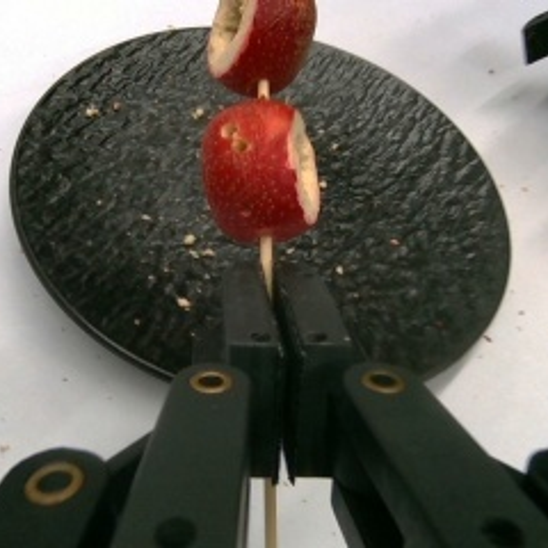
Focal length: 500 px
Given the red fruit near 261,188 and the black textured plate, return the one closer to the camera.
the red fruit
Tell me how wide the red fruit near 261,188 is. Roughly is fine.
approx. 2 centimeters
